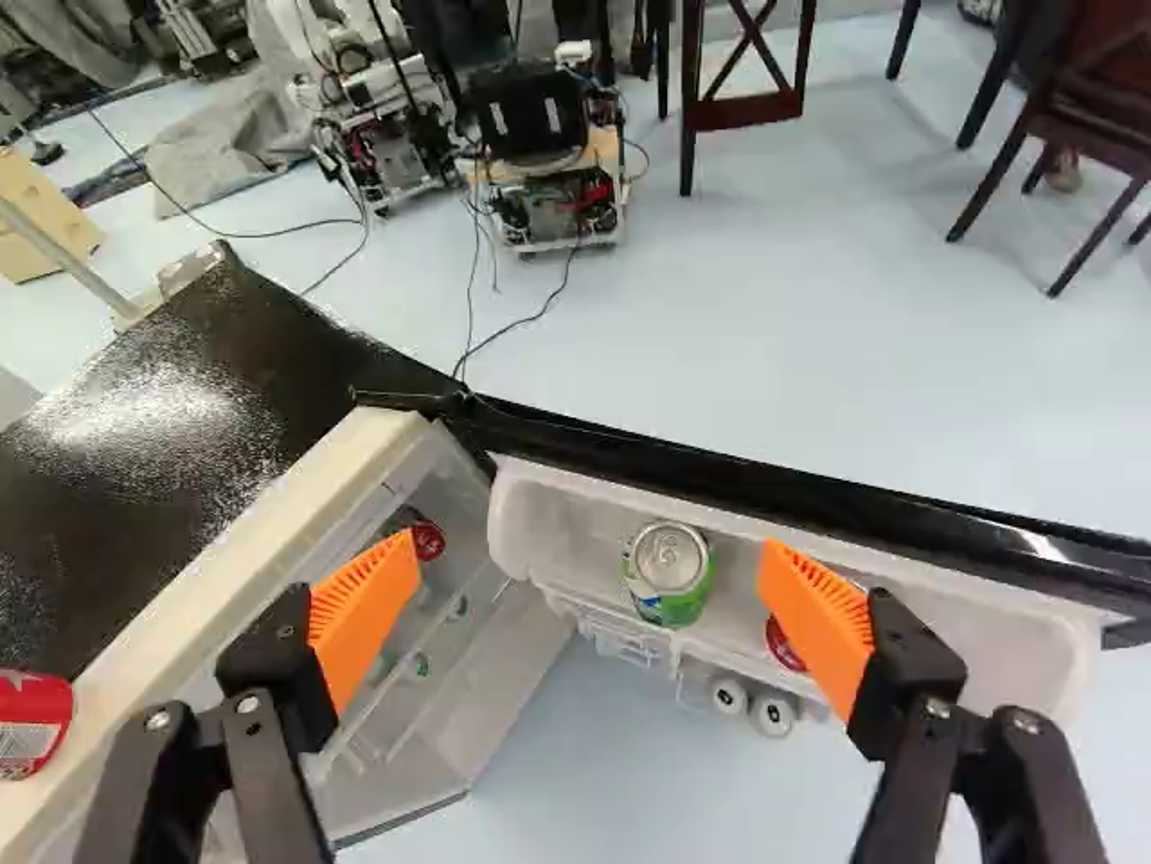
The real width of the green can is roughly 5.7 cm.
